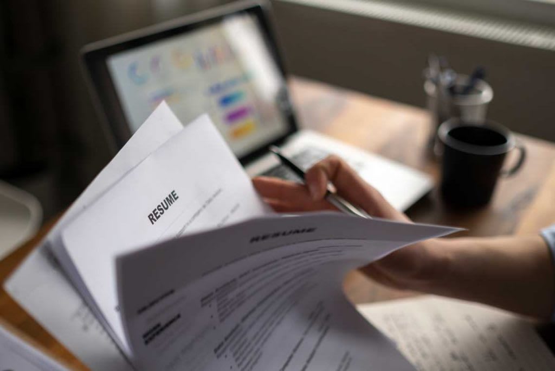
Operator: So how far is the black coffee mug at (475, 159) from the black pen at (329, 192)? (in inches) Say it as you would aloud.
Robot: Nine inches
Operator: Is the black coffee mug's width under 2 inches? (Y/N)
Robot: N
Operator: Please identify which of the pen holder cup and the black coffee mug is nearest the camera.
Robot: The black coffee mug
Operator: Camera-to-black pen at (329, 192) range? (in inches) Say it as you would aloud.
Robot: Twenty-nine inches
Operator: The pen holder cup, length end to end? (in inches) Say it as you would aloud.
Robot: Four inches
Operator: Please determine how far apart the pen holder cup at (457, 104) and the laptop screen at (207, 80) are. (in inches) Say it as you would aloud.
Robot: Thirteen inches
